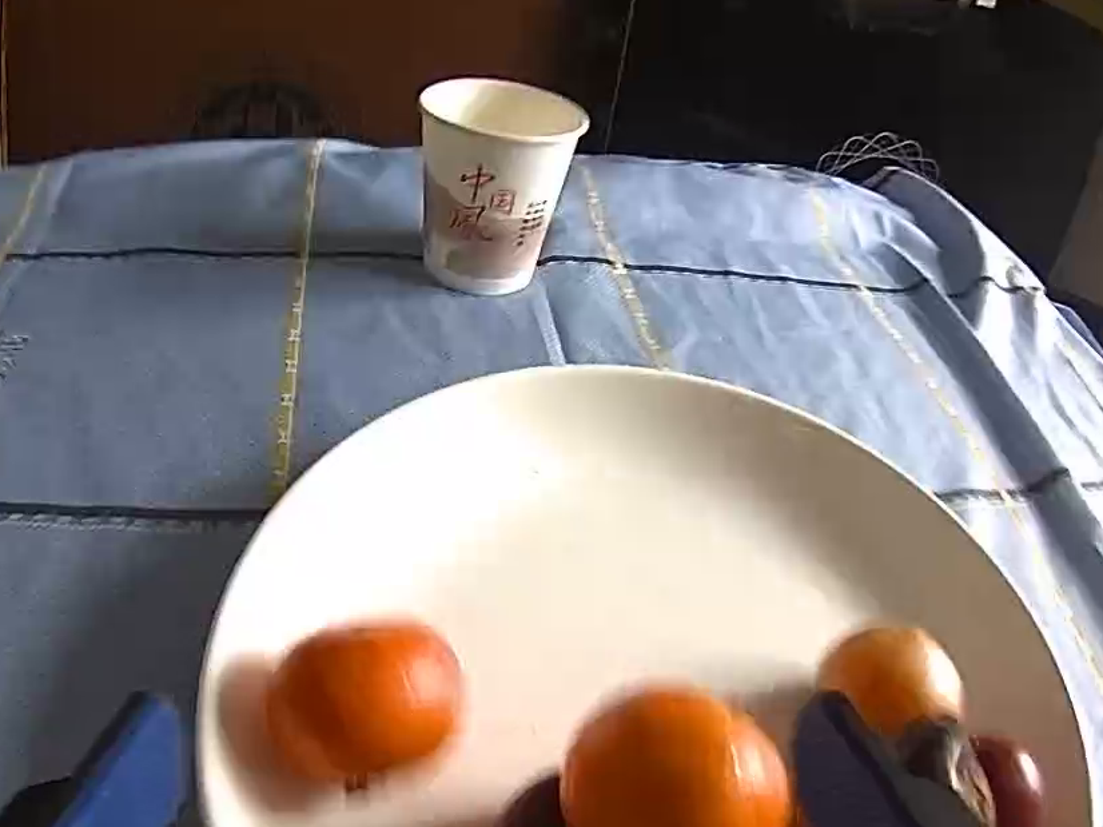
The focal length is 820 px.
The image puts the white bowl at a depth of 275 mm.
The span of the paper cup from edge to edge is 61 mm.
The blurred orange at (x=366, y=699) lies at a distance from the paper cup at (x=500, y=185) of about 232 mm.
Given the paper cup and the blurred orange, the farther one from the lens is the paper cup.
